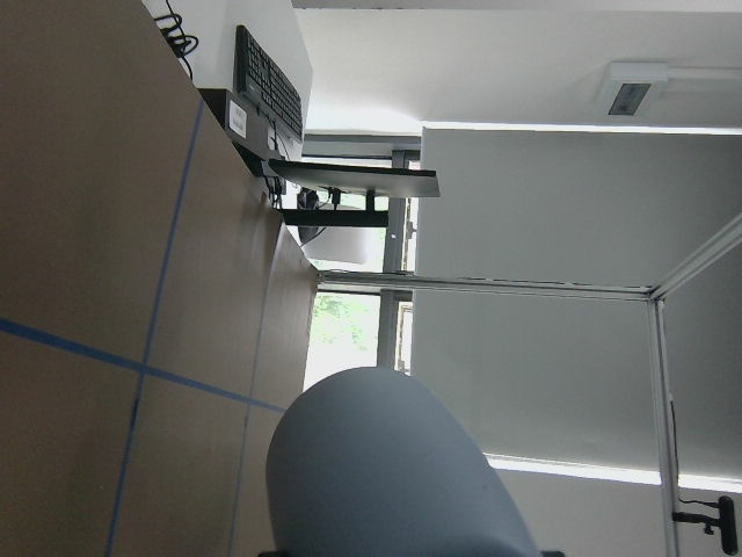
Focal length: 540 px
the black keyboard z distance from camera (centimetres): 125.0
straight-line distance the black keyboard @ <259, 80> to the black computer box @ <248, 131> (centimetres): 24.0
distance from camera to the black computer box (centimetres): 107.7
